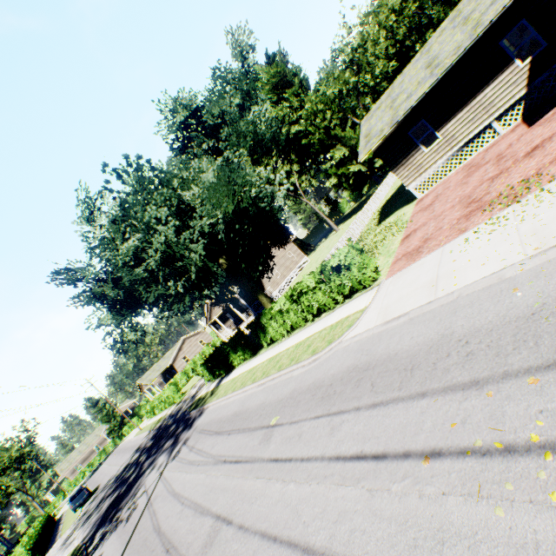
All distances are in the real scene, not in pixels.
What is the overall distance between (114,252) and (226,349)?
10.9 m

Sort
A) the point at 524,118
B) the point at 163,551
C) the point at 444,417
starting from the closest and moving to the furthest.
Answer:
the point at 444,417
the point at 163,551
the point at 524,118

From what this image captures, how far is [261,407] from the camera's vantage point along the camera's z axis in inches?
445

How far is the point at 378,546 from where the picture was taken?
3.79 meters

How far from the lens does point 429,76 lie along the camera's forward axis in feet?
48.0

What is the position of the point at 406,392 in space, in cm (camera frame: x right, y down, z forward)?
(258, 230, 560)

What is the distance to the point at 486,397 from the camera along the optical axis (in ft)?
13.8

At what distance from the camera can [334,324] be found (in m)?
11.9

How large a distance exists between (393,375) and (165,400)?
4024 centimetres

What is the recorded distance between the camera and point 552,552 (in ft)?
8.47

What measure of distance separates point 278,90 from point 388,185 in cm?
2212

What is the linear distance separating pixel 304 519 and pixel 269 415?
4.99 m

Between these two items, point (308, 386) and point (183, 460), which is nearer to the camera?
point (308, 386)

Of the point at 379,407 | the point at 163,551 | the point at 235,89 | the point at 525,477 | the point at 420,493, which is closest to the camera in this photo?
the point at 525,477

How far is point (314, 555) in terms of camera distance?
442 centimetres

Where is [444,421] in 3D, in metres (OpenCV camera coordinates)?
(2.66, 2.30, 4.45)

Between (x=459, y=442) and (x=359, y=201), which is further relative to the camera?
(x=359, y=201)

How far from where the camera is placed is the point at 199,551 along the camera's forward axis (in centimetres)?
696

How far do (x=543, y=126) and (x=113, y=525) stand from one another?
27.6 m

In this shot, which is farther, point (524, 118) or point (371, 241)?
point (371, 241)

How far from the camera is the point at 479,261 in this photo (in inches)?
279

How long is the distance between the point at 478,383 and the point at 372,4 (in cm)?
9785

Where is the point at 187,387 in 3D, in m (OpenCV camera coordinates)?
(-13.44, 16.27, 41.16)
